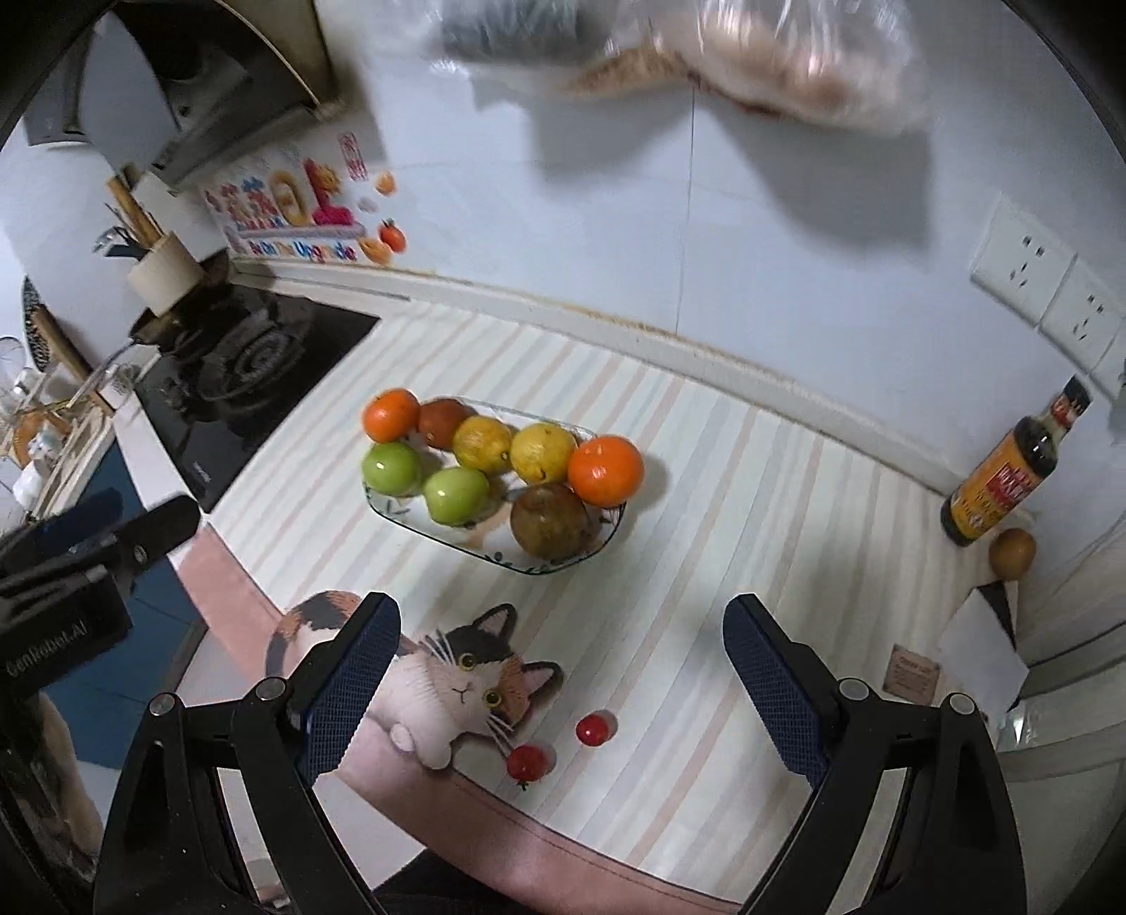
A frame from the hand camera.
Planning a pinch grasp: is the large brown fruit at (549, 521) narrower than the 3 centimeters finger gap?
no
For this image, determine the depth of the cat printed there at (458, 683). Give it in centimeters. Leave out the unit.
33.8
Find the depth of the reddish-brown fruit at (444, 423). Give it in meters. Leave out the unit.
0.421
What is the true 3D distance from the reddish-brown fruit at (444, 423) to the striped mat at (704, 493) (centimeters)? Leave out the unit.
26.8
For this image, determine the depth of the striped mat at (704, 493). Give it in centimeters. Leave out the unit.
41.5
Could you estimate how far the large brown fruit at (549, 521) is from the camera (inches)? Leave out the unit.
13.5
